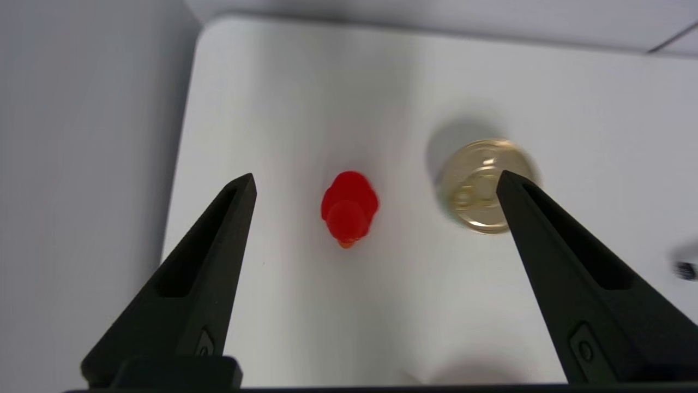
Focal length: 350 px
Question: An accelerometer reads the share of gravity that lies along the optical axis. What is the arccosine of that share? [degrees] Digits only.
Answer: 8

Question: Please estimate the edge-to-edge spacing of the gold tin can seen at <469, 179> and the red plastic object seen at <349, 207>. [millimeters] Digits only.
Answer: 46

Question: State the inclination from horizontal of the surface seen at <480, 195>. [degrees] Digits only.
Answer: 6

